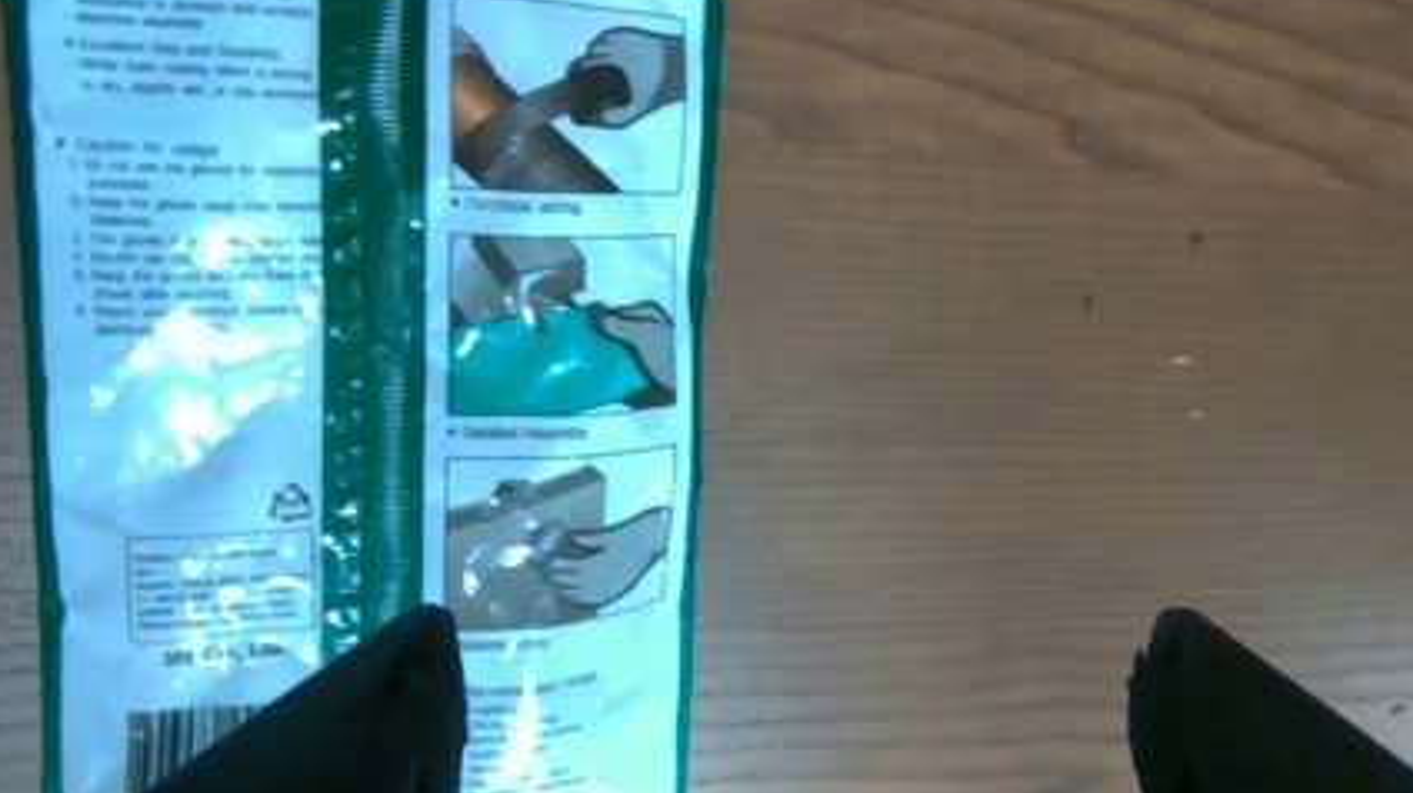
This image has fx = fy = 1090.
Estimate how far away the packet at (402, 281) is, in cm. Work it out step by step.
Physical size ≈ 13.2 cm
Endpoints: (24, 281), (701, 281)
Apparent size = 701 - 24 = 677 px
Depth = focal length * physical size / apparent size = 1090 * 13.2 / 677 = 21.3 cm
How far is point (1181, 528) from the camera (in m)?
0.321
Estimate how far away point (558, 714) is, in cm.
24.5
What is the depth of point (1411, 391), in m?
0.344
